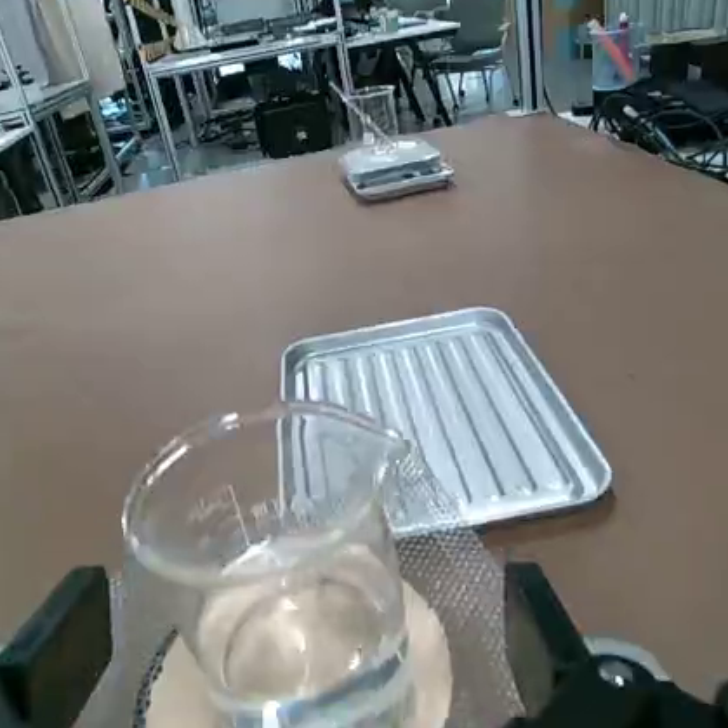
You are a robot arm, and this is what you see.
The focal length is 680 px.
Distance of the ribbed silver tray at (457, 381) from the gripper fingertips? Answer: 15 inches
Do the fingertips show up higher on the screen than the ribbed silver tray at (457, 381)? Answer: no
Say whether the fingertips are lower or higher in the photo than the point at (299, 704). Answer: higher
